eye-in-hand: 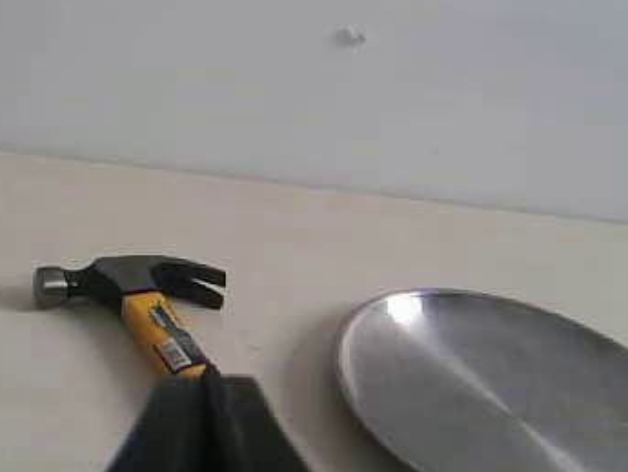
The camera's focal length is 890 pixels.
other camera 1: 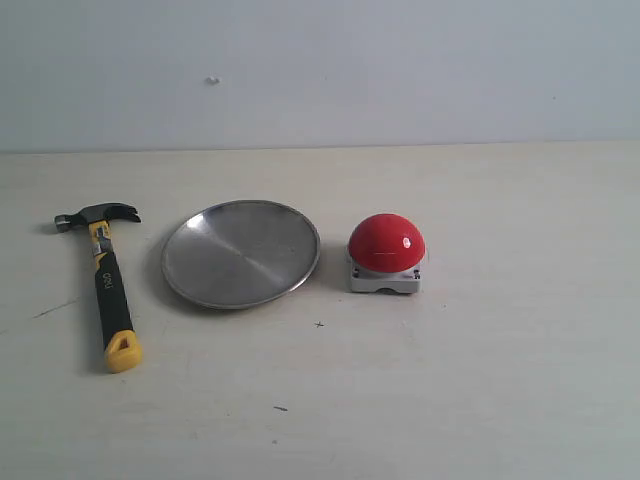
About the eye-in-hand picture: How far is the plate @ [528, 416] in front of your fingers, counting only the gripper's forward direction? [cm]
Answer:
approx. 31 cm
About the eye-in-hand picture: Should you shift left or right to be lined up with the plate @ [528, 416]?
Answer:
right
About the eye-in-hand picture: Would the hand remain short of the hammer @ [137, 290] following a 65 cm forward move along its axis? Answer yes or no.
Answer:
no
